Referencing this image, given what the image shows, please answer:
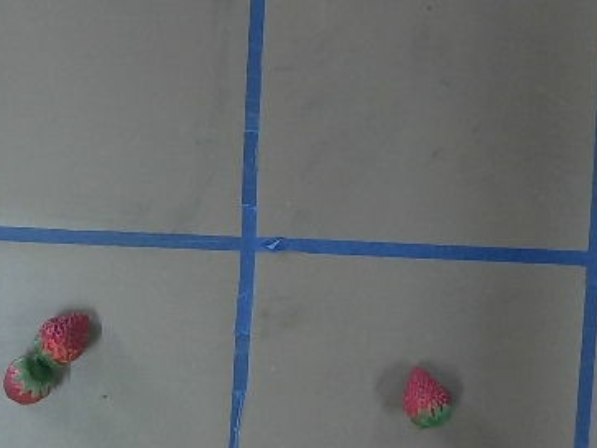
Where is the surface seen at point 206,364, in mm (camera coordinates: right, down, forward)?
(-62, 95, 515)

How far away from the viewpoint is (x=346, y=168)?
0.518 m

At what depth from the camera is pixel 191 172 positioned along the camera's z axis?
0.508 metres

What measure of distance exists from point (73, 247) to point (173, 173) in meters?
0.084

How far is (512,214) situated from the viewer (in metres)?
0.531

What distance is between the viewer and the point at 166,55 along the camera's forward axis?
502 mm

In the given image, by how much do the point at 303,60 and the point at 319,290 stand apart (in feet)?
0.508

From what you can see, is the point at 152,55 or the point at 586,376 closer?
the point at 152,55

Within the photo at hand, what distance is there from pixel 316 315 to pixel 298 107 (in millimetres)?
140

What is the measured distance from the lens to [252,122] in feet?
1.674

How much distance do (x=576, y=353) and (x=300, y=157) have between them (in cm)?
23.0

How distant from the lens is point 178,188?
507 mm

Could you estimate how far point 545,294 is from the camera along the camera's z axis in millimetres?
536

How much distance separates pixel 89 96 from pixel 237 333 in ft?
0.616

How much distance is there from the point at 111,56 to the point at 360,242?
20.9 centimetres

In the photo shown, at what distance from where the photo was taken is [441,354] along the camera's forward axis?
53.1 cm

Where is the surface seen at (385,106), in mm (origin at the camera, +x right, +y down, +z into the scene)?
(58, -79, 519)

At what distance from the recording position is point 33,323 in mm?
502

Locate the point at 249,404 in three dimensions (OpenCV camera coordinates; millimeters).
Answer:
(-34, 122, 519)

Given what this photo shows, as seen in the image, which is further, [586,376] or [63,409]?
[586,376]
